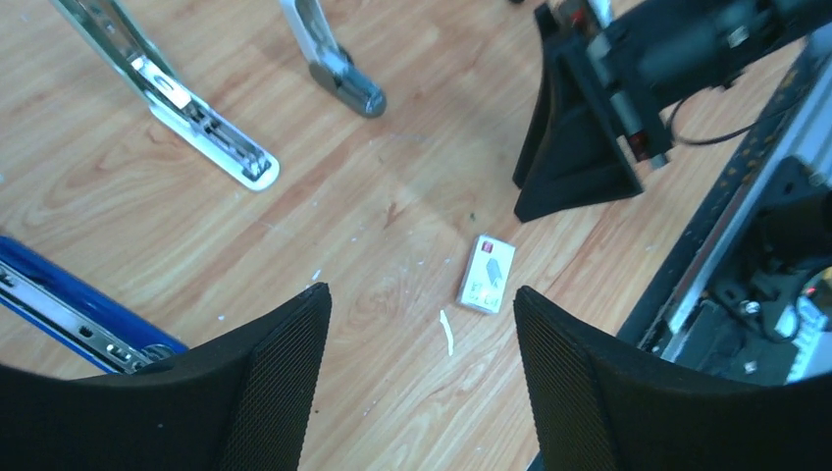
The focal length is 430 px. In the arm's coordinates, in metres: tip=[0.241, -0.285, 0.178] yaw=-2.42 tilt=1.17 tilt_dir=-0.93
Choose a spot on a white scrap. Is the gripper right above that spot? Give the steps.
White scrap: pixel (442, 318)
Where the gripper would land: (379, 331)
Error right in the image ~ 0.048 m
Error up in the image ~ 0.011 m
Image right, in the arm's axes = (cos(yaw), sin(yaw)) = (cos(-2.42), sin(-2.42)) = (-0.751, -0.661)
Image up, in the arm's axes = (-sin(yaw), cos(yaw)) = (0.661, -0.751)
Move = error right * image right + error up * image up = 0.048 * (-0.751, -0.661) + 0.011 * (0.661, -0.751) = (-0.029, -0.040) m
Target = tip + move = (0.241, -0.285) + (-0.029, -0.040) = (0.212, -0.325) m
Length of the move = sqrt((-0.029)**2 + (-0.040)**2) = 0.049 m
Lined up (within 0.02 m)? 0.049 >= 0.02, so no
